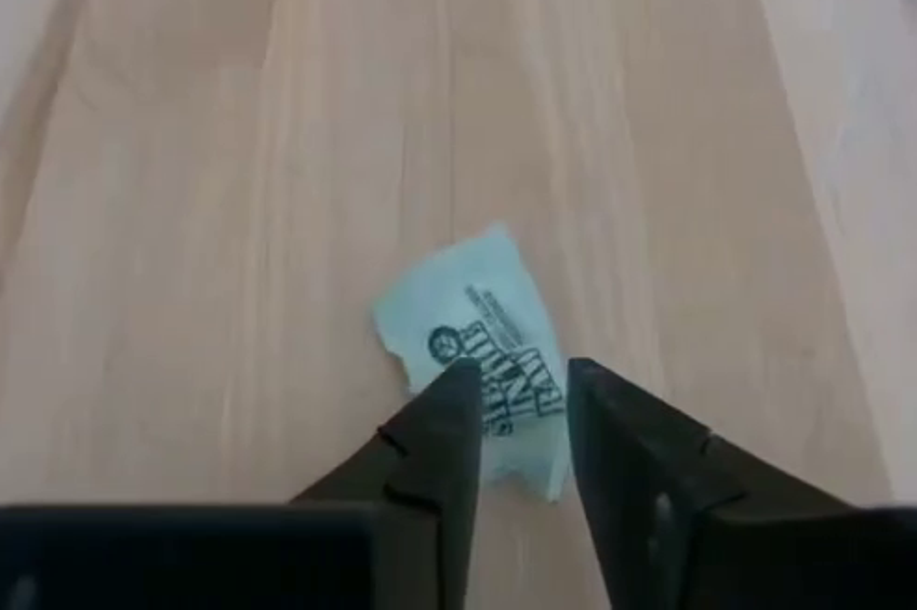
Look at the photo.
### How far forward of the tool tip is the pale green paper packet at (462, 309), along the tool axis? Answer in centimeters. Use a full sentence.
The forward distance from the fingertips along the tool axis to the pale green paper packet at (462, 309) is 2.1 cm.

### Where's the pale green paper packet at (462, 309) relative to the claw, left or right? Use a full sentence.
Aligning the TCP with the pale green paper packet at (462, 309) requires a shift to the left.

